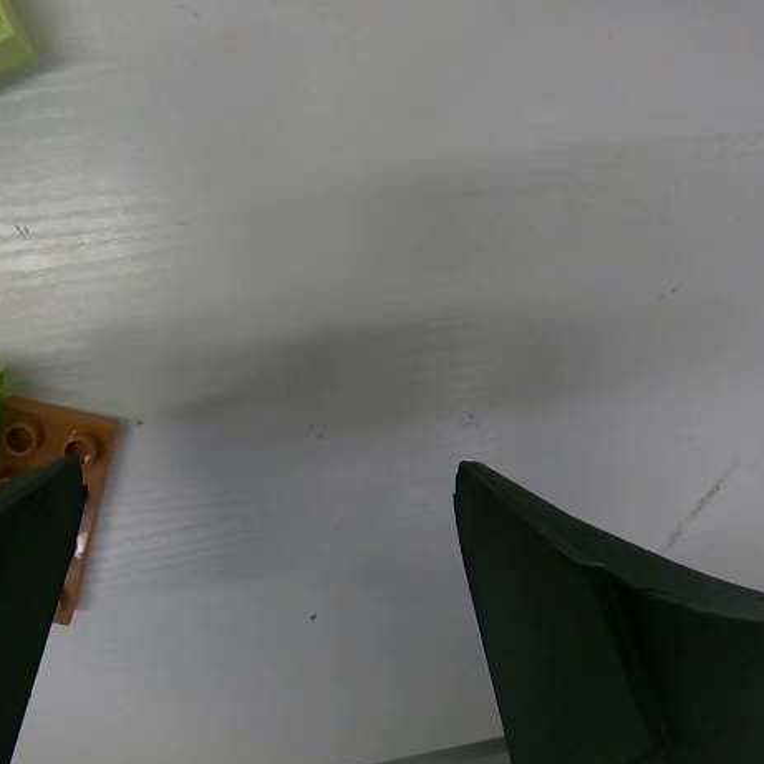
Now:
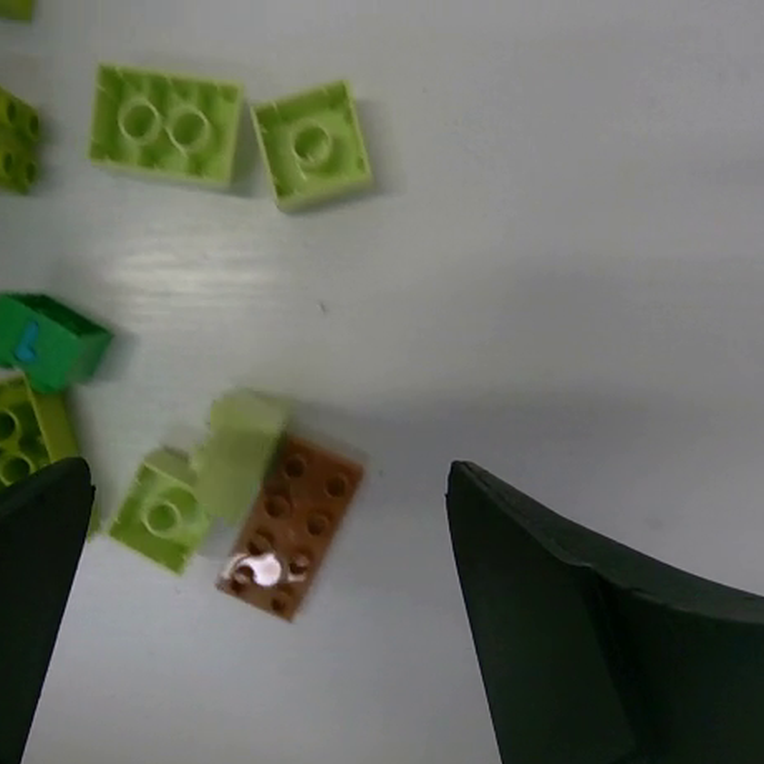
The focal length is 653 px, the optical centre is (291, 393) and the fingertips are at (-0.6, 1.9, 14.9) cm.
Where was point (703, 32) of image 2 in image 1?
out of view
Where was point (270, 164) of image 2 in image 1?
out of view
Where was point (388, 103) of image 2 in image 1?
out of view
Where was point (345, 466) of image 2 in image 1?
[88, 425]
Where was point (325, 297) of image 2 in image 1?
[22, 216]
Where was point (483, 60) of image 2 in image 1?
out of view
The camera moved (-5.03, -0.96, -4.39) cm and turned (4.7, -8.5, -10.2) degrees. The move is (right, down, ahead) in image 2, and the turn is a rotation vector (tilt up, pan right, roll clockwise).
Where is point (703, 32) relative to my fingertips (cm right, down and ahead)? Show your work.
Match in image 1: out of view, so can't triangulate
Depth ≈ 20.9 cm
Right of the camera ≈ 13.4 cm
Down from the camera ≈ -11.7 cm
From the fingertips = (right, down, depth) - fingertips = (13.4, -11.7, 20.9) - (-0.6, 1.9, 14.9) = (14.0, -13.6, 6.0) cm
Between the fingers? no
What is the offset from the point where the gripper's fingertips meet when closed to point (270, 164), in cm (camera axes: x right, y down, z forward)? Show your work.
Match in image 1: out of view, so can't triangulate
Depth ≈ 20.8 cm
Right of the camera = (x - centre x) × depth / focal length = (270 - 291) × 20.8 / 653 = -0.7 cm
Down from the camera = (y - centre y) × depth / focal length = (164 - 393) × 20.8 / 653 = -7.3 cm
From the fingertips = (right, down, depth) - fingertips = (-0.7, -7.3, 20.8) - (-0.6, 1.9, 14.9) = (-0.1, -9.2, 5.9) cm
Between the fingers? no
